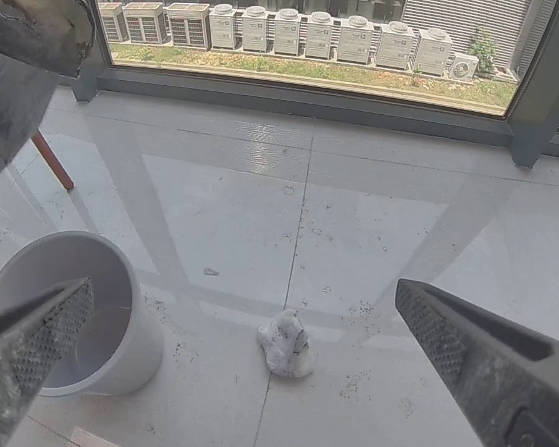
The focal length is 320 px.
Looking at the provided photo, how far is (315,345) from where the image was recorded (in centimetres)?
60.3

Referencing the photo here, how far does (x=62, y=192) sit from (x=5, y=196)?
0.179 m

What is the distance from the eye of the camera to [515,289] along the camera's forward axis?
65.0 cm

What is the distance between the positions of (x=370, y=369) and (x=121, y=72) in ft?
3.546

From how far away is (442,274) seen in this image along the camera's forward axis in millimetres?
672

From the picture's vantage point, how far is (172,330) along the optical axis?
0.592m

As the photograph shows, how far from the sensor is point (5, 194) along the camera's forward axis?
0.687m

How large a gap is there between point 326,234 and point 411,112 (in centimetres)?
45.3

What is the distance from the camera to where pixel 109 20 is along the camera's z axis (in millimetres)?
812

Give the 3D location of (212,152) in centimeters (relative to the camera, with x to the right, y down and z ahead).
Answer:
(-17.8, -18.4, 82.2)

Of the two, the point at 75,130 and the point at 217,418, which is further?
the point at 75,130

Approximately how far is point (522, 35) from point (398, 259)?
708mm

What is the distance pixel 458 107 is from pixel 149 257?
3.082 ft

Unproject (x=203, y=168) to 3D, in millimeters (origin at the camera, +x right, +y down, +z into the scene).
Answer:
(-193, -136, 793)

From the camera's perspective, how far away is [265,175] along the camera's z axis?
0.789 metres

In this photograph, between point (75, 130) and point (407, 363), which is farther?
point (75, 130)

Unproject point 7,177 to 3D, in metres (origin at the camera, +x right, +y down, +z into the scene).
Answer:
(-0.759, -0.082, 0.715)

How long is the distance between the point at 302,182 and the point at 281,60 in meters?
0.404

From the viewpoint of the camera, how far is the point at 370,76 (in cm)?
87.7

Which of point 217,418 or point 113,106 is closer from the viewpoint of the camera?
point 217,418

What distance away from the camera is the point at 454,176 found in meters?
0.807
